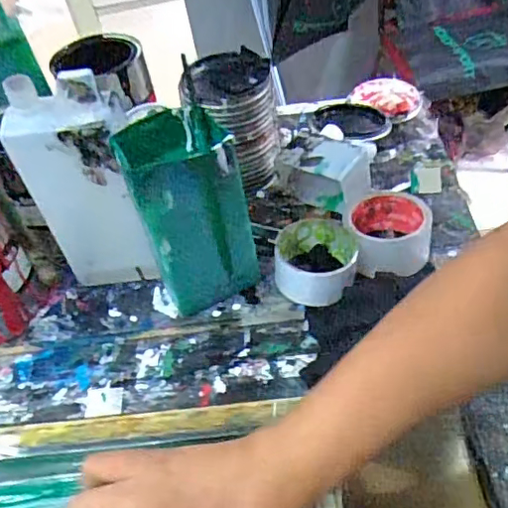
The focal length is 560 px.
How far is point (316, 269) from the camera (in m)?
0.552
